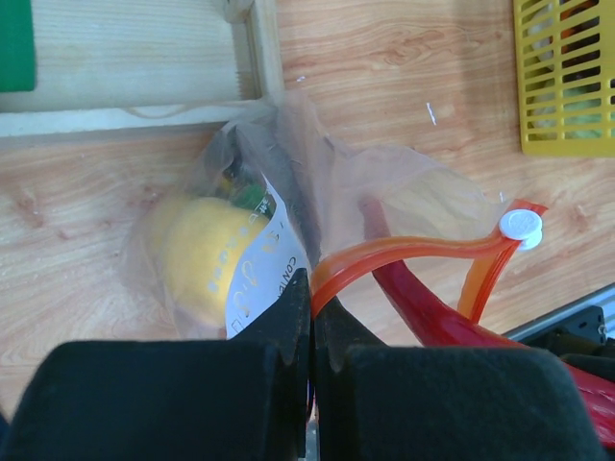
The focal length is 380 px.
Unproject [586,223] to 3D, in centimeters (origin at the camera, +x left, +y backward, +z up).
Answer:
(-38.9, -52.8, 1.5)

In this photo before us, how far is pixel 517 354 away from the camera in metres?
0.03

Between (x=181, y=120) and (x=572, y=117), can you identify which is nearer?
(x=181, y=120)

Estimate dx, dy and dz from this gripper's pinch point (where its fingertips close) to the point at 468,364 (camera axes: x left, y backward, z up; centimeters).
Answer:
(-1.5, 11.6, 0.7)

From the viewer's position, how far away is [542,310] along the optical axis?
515mm

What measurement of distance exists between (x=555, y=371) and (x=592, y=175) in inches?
24.43

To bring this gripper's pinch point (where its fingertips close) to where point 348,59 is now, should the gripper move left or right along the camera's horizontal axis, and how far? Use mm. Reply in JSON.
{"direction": "right", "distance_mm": 36}

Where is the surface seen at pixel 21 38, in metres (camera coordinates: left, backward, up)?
(0.223, -0.283, 0.149)

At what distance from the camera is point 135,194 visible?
33.0cm

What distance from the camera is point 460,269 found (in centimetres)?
45.8

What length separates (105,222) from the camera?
1.061 feet

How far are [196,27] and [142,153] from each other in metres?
0.12

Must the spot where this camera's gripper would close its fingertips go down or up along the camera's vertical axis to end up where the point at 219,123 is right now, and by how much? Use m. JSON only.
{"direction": "up", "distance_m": 0.109}

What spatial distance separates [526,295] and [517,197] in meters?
0.13

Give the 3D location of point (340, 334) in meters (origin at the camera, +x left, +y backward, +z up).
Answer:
(-0.006, -0.085, -0.023)

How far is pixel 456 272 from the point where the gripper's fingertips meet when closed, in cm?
35.5

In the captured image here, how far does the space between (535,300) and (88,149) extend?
555mm

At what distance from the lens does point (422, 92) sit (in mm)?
417

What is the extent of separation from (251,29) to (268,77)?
53mm

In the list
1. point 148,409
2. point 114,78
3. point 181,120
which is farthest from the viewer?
point 114,78

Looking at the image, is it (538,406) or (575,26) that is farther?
(575,26)

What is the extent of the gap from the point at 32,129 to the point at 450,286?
17.08 inches

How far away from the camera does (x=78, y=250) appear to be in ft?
1.04

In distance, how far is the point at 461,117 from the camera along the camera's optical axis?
17.23 inches

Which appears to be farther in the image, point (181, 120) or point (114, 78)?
point (114, 78)

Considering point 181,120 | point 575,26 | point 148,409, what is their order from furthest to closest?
point 575,26 > point 181,120 > point 148,409

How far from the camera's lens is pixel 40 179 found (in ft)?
1.00
